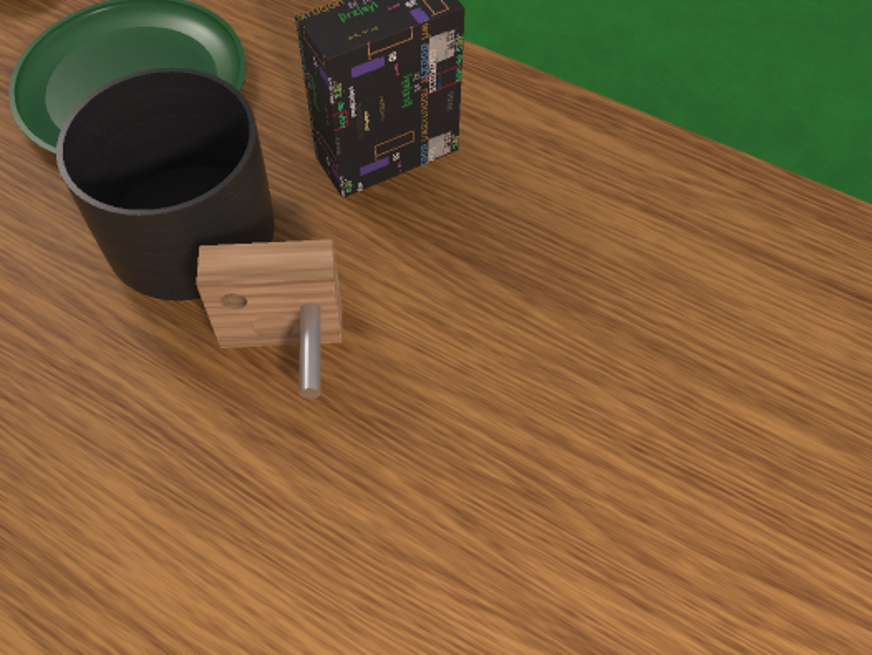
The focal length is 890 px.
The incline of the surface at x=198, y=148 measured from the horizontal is 88 deg.
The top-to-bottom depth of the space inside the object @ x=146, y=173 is 0.097 m.
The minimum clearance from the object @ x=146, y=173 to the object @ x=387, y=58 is 0.052 m.
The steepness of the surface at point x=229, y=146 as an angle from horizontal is 89 deg.
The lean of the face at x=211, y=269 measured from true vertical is 90 deg.
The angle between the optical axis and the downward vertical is 33 deg.
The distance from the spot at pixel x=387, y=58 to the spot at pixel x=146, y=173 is 0.231 m.
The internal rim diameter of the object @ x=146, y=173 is 0.133 m.
